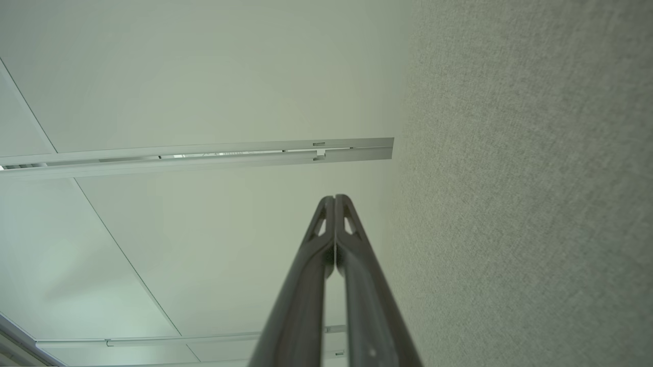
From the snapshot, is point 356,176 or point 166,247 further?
point 166,247

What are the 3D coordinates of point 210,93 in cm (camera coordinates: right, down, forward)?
(-29.7, -23.4, 65.7)

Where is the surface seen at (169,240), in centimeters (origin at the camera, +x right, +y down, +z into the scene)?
(-56.2, 21.3, 90.5)

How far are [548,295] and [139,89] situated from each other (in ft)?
2.787

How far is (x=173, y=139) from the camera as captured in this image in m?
0.720

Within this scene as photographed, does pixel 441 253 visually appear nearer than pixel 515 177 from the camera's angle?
No

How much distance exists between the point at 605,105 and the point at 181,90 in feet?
2.517

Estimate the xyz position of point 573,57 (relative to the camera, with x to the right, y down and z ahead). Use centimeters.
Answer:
(11.9, -6.0, 11.4)

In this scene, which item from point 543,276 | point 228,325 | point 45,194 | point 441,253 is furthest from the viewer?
point 228,325

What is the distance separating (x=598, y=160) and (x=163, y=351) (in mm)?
1745

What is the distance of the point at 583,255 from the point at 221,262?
41.28 inches

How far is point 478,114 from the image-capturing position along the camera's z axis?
185mm

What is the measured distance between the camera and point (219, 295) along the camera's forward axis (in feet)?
3.543

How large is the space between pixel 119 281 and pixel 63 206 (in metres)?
0.372

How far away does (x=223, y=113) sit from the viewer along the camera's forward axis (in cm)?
68.8

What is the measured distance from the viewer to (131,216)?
84.1cm

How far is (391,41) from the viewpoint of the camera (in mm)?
603

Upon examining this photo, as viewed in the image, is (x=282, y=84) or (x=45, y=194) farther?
(x=45, y=194)

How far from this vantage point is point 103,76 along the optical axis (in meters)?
0.627

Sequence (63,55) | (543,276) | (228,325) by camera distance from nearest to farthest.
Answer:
(543,276), (63,55), (228,325)

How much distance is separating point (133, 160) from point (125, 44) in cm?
32.2

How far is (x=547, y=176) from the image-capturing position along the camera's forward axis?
13.1 cm

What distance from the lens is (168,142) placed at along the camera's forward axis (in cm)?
72.6
